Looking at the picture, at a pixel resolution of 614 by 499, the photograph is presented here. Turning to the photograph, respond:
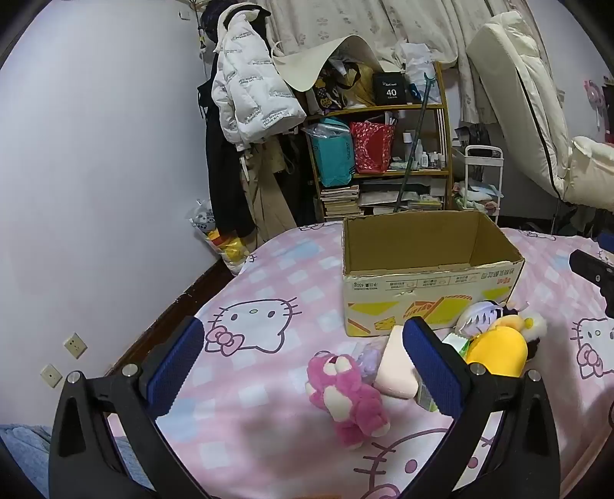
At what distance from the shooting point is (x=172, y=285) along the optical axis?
1075 mm

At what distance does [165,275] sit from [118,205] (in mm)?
423

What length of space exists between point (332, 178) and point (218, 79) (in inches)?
27.96

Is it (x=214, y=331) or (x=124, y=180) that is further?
(x=124, y=180)

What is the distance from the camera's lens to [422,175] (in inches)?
41.08

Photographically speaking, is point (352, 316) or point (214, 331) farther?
point (214, 331)

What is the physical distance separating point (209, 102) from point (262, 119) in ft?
1.280

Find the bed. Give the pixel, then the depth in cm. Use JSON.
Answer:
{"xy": [269, 269], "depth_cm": 51.6}

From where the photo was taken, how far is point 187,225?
1.131 metres

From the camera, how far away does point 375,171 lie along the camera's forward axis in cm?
105.4

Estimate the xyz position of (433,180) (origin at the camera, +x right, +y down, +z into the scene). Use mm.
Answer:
(656, -350, 1039)

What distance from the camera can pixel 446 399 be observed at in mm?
58

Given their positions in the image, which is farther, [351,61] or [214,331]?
[351,61]

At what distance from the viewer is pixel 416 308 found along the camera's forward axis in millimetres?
258

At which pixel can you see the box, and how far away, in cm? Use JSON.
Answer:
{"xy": [430, 292], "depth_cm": 24.1}

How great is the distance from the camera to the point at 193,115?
105.7cm

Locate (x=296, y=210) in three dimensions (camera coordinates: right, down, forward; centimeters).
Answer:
(-3.9, -21.1, 125.9)

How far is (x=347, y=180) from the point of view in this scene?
1.103 metres

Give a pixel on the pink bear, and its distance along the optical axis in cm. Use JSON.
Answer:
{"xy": [345, 392], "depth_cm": 19.8}

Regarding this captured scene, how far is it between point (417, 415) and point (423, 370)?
0.184 m
